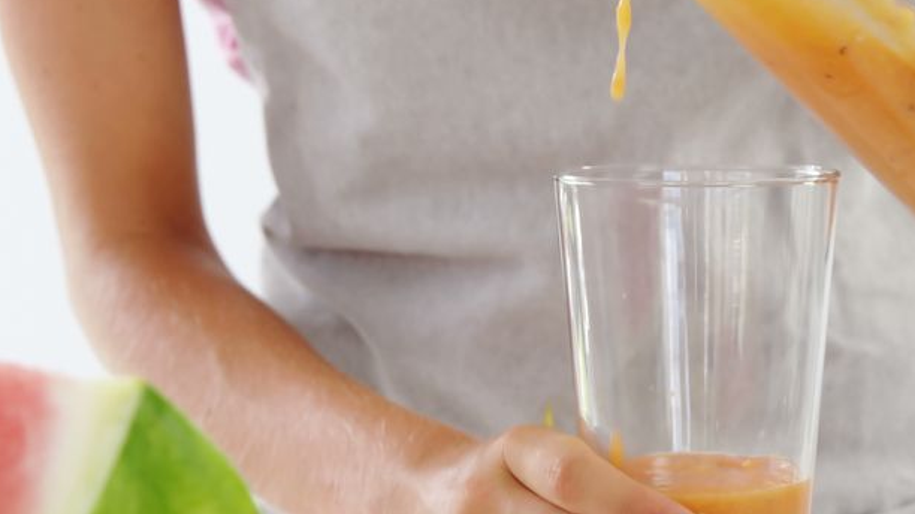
**Question:** Need the glass rim near (698, 178)'s length.
1) 9 centimetres
2) 5 centimetres
**Answer:** 1

